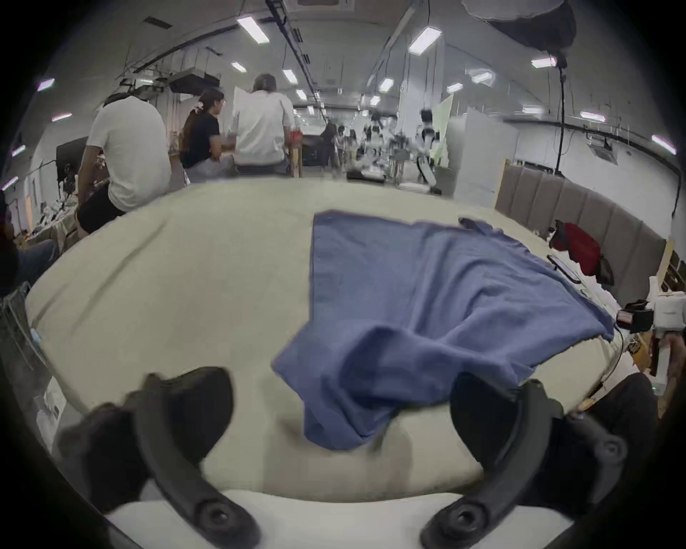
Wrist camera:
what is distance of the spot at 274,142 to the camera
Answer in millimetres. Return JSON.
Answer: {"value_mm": 1134}
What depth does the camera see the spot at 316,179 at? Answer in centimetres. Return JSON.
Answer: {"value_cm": 101.0}
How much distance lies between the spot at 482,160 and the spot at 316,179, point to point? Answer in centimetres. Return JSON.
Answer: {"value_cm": 294.4}
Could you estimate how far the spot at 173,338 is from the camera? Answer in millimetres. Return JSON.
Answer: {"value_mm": 147}
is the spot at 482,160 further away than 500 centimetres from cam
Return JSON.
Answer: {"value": false}
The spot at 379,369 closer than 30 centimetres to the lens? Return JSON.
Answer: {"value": true}
